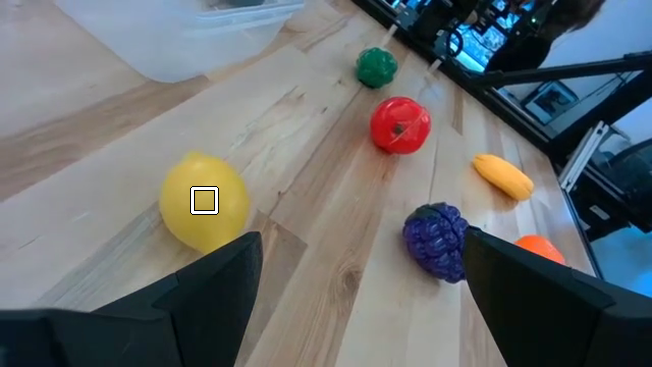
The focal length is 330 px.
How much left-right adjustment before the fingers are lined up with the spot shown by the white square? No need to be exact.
left by 0.07 m
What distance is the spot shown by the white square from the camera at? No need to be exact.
0.15 m
